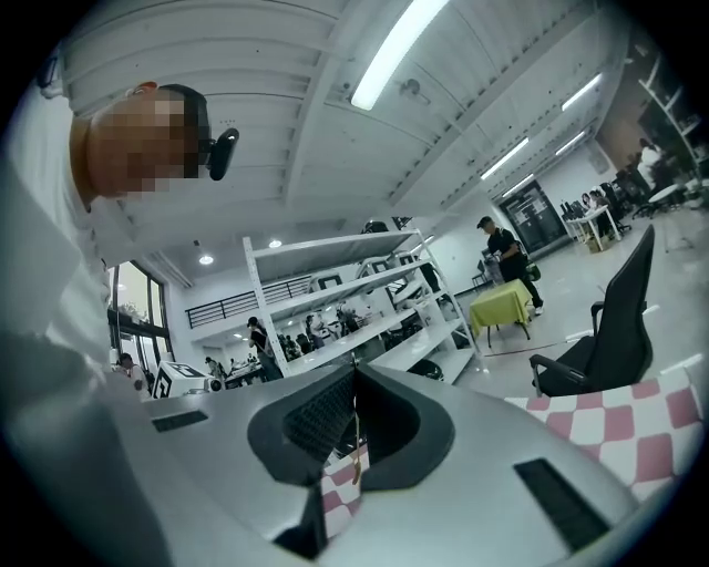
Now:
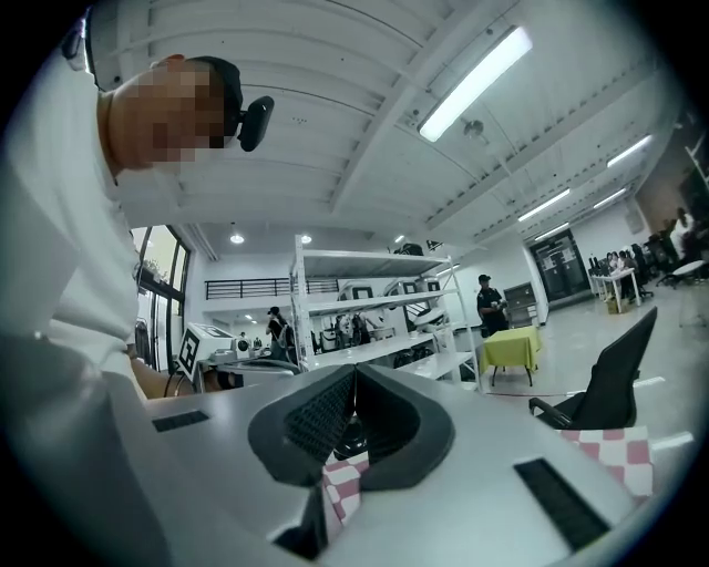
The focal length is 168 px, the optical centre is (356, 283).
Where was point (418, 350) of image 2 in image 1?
[406, 328]
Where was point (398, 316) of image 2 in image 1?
[383, 298]
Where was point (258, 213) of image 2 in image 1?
[210, 226]
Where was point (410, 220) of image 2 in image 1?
[371, 200]
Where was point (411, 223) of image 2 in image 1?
[372, 202]
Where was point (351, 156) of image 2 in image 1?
[290, 145]
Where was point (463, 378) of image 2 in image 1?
[458, 345]
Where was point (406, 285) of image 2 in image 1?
[375, 264]
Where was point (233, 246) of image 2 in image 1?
[204, 268]
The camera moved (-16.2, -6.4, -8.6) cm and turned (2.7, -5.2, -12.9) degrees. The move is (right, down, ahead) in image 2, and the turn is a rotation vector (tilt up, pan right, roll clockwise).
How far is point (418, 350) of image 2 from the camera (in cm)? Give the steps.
In image 1: (406, 328)
Lens distortion: small
With the camera's turn undone = (406, 328) rotated by (-2.7, 5.2, 12.9) degrees = (411, 350)
Parallax in x = 411 - 418 = -7 px, too small to triangulate
Depth by eye ~ 234.0 cm
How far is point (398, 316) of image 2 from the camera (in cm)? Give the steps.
In image 1: (383, 298)
Lens distortion: small
With the camera's turn undone = (383, 298) rotated by (-2.7, 5.2, 12.9) degrees = (394, 314)
Parallax in x = 394 - 398 = -4 px, too small to triangulate
Depth by eye ~ 470.4 cm
